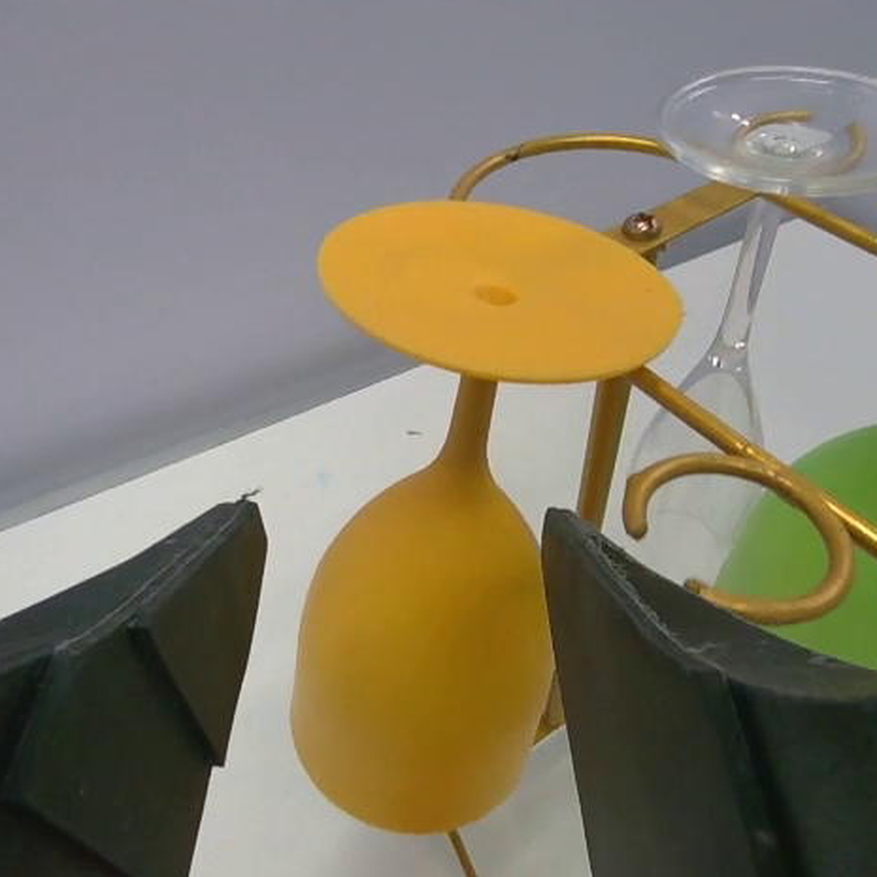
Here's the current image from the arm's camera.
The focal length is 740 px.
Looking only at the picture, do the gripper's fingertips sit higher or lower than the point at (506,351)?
Lower
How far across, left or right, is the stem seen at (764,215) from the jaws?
Right: 98 mm
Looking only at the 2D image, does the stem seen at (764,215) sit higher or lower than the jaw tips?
Higher
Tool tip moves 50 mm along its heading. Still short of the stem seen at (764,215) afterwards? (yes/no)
Yes
